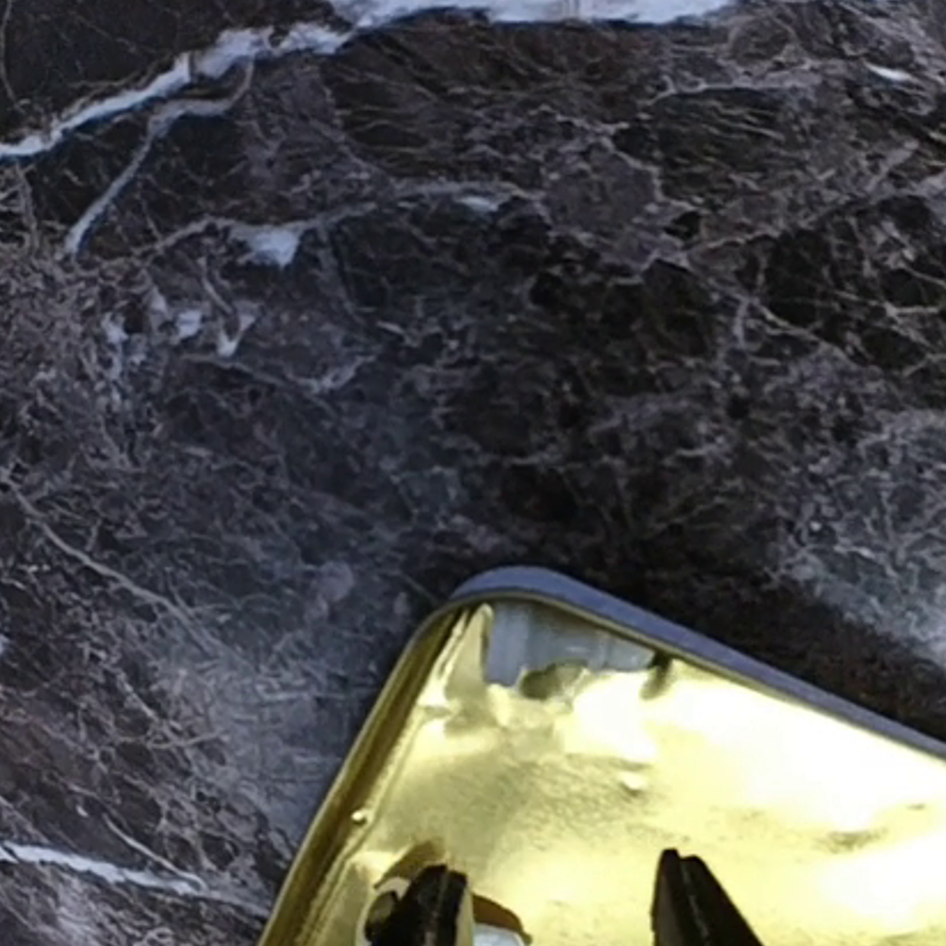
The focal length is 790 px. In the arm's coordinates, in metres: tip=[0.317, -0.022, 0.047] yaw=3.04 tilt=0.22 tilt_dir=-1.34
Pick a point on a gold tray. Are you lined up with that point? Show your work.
Gold tray: pixel (556, 735)
Going straight down, the gripper lands at: (576, 764)
Gap right in the image ≈ -0.004 m
Gap up in the image ≈ 0.006 m
Image right, in the arm's axes = (cos(yaw), sin(yaw)) = (cos(3.04), sin(3.04)) = (-0.995, 0.101)
Image up, in the arm's axes = (-sin(yaw), cos(yaw)) = (-0.101, -0.995)
Move = gap right × image right + gap up × image up = -0.004 × (-0.995, 0.101) + 0.006 × (-0.101, -0.995) = (0.003, -0.006) m
Goal = tip + move = (0.317, -0.022) + (0.003, -0.006) = (0.320, -0.028) m
Length of the move = √(0.003² + (-0.006)²) = 0.007 m
Lined up (within 0.02 m)? 0.007 < 0.02, so yes
